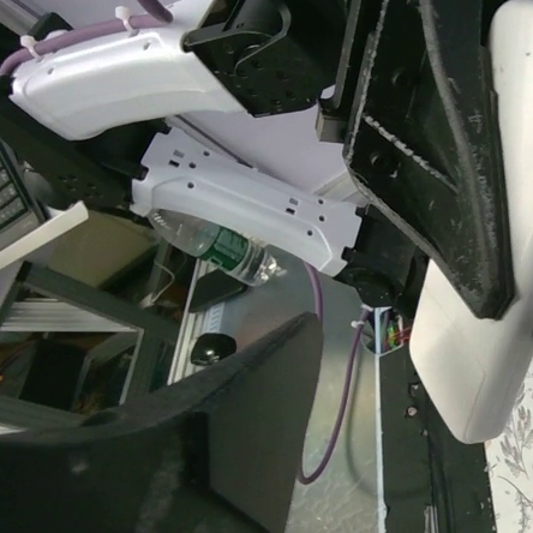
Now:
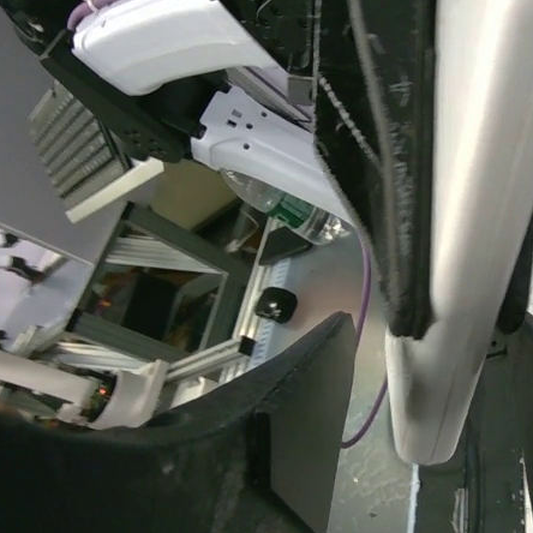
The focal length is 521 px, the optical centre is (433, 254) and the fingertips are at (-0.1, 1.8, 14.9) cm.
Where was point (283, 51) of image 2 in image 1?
[256, 98]
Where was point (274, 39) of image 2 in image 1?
[249, 87]
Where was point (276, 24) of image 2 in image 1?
[254, 75]
